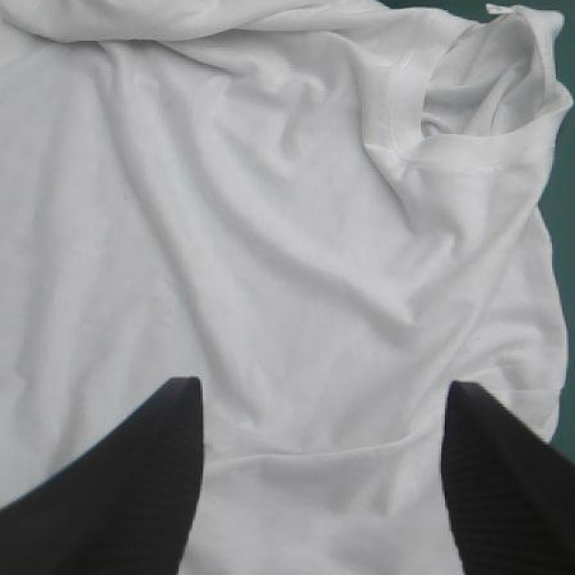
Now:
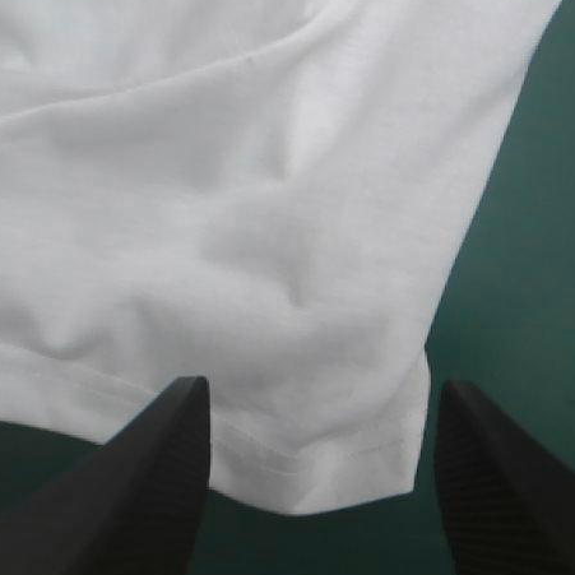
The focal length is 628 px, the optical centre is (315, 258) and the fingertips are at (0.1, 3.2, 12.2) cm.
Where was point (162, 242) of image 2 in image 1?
[309, 544]
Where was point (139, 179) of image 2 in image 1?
[303, 502]
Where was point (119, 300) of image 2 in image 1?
out of view
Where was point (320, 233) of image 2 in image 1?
[406, 557]
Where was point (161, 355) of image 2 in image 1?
out of view
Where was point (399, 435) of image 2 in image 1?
out of view
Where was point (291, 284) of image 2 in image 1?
out of view
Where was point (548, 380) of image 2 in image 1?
out of view
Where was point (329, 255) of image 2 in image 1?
[407, 570]
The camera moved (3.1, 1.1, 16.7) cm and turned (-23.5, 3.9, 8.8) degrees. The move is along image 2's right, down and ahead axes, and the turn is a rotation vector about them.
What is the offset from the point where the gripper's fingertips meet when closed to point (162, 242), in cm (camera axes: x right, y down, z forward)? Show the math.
In image 1: (309, 544)
Lens distortion: small
Corrected for the turn = (309, 544) rotated by (23.5, -3.9, -8.8) degrees = (289, 271)
Disparity in x = 289 - 162 = 127 px
Pixels from centre = 289 - 315 = -26 px
Depth = (focal length * move right - pixels from centre * move ahead) / disparity = (628 * 3.1 - (-26) * 16.7) / 127 = (1946.8 - (-434.2)) / 127 = 2381 / 127 = 18.7 cm
Right of the camera = (x - centre x) * depth / focal length = (162 - 315) * 18.7 / 628 = -4.6 cm
Down from the camera = (y - centre y) * depth / focal length = (242 - 258) * 18.7 / 628 = -0.5 cm
From the fingertips = (right, down, depth) - fingertips = (-4.6, -0.5, 18.7) - (0.1, 3.2, 12.2) = (-4.7, -3.7, 6.5) cm
Is that point where the fingertips would close? no
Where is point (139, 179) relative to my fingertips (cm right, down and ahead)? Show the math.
In image 1: (303, 502)
Lens distortion: small
Corrected for the turn = (303, 502) rotated by (23.5, -3.9, -8.8) degrees = (278, 236)
Disparity in x = 278 - 139 = 139 px
Pixels from centre = 278 - 315 = -37 px
Depth = (focal length * move right - pixels from centre * move ahead) / disparity = (628 * 3.1 - (-37) * 16.7) / 139 = (1946.8 - (-617.9)) / 139 = 2564.7 / 139 = 18.5 cm
Right of the camera = (x - centre x) * depth / focal length = (139 - 315) * 18.5 / 628 = -5.2 cm
Down from the camera = (y - centre y) * depth / focal length = (179 - 258) * 18.5 / 628 = -2.3 cm
From the fingertips = (right, down, depth) - fingertips = (-5.2, -2.3, 18.5) - (0.1, 3.2, 12.2) = (-5.3, -5.5, 6.3) cm
Is that point where the fingertips would close? no
